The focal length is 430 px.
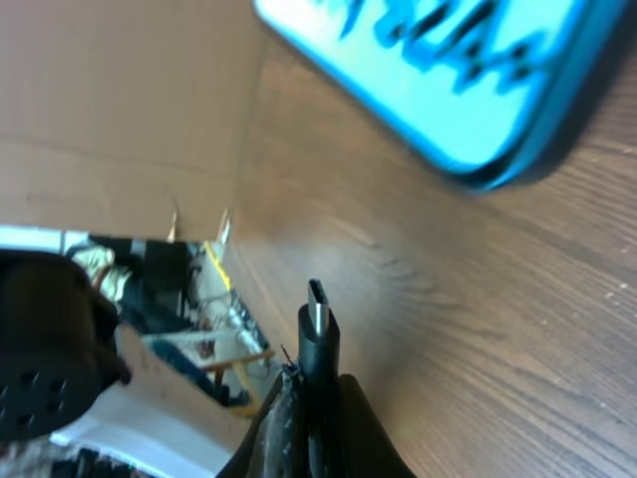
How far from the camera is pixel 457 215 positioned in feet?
1.28

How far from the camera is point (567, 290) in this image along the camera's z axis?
30.1 cm

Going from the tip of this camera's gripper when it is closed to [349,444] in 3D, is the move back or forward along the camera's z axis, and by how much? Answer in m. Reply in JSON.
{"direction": "back", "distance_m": 0.031}

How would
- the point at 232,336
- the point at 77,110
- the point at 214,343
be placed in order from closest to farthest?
the point at 77,110
the point at 232,336
the point at 214,343

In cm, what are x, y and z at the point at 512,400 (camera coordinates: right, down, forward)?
(15.3, 12.7, 33.3)

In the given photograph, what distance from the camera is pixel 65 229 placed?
0.79m

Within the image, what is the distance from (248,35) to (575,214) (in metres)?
0.67

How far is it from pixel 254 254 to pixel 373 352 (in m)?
0.36

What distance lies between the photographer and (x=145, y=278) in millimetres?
3838

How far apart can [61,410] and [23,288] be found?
0.220 feet

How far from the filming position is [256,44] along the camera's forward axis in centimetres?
79.2

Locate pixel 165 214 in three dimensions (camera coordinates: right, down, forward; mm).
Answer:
(-299, -48, 851)

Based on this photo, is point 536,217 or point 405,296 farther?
point 405,296

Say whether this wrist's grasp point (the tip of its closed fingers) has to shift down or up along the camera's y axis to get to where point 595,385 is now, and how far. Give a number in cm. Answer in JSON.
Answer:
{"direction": "down", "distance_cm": 6.4}

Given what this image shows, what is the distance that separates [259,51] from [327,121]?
302mm

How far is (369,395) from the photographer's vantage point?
1.580ft

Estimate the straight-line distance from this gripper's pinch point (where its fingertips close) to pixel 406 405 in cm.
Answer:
37.2

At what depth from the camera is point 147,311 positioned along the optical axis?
3783 millimetres

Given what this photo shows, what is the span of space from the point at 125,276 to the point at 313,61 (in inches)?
142.12

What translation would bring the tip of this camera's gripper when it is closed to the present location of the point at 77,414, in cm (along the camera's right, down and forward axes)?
(-12.3, 5.4, 12.3)

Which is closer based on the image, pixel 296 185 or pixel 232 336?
pixel 296 185

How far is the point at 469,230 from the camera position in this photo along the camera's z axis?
14.90 inches

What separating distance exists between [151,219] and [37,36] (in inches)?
13.52

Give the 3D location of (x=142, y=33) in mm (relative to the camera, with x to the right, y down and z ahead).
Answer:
(-291, -340, 717)

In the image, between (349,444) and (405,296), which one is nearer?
(349,444)

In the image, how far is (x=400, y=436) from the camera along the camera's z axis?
436 mm

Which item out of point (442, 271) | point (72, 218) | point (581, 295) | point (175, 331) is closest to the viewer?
point (581, 295)
